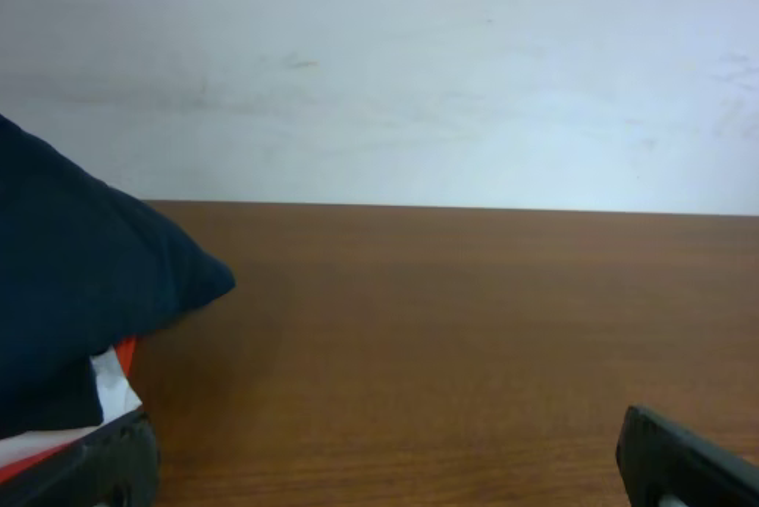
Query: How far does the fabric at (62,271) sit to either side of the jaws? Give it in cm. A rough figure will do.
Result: Approximately 16 cm to the left.
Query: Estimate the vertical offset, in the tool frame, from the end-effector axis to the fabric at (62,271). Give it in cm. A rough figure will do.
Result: The gripper should go 3 cm down.
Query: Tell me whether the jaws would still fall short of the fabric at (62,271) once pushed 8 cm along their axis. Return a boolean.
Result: True
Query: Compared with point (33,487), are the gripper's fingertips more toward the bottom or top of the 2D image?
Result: The gripper's fingertips are nearer the top of the 2D image than point (33,487).
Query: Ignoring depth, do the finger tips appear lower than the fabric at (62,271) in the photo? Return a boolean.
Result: True.
